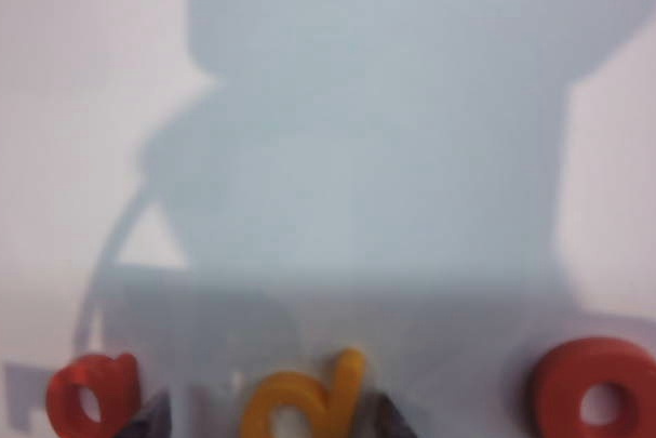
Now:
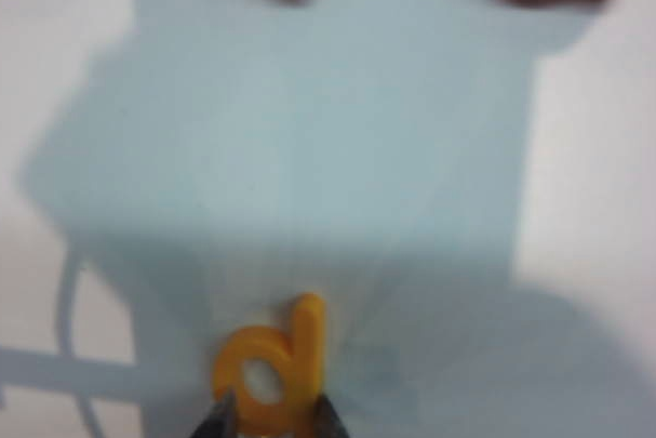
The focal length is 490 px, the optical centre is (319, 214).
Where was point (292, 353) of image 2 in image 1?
moved
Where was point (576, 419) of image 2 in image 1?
out of view
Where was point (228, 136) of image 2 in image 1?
out of view
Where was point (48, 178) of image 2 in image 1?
out of view
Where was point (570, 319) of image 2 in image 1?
out of view
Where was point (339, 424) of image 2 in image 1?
on the gripper
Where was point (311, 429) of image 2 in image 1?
on the gripper
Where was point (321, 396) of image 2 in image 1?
on the gripper
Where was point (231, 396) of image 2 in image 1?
on the gripper
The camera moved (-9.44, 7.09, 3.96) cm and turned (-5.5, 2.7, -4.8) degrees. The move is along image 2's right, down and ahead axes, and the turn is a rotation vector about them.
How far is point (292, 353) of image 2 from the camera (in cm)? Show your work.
In image 1: it moved, so can't triangulate
Depth by eye ≈ 9.6 cm
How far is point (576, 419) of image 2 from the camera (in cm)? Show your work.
In image 1: out of view, so can't triangulate
Depth by eye ≈ 9.6 cm
